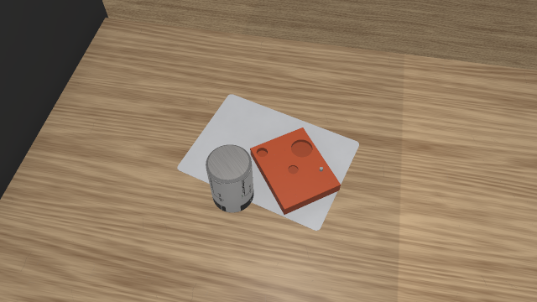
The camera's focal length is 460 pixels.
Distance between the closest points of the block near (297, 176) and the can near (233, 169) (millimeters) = 27
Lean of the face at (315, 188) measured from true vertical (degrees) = 90
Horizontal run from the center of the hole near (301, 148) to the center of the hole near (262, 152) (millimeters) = 74
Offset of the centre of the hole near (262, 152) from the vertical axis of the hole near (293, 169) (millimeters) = 68
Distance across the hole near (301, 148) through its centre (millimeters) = 40
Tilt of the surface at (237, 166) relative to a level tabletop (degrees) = 0
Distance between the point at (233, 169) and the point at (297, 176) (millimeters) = 143
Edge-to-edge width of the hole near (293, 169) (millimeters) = 19
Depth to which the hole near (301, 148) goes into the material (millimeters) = 8
